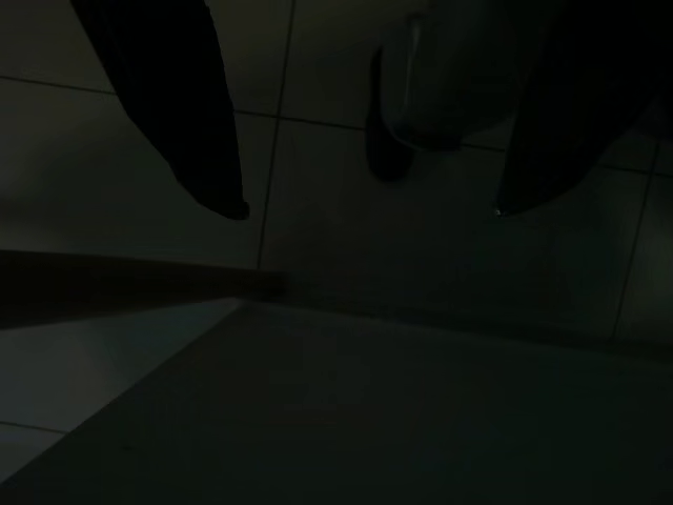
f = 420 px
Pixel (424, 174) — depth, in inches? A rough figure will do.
~24in
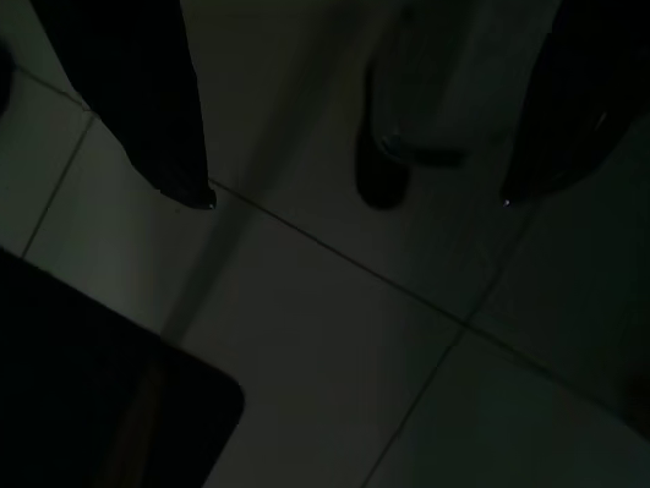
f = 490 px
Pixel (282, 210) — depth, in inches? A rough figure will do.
~25in
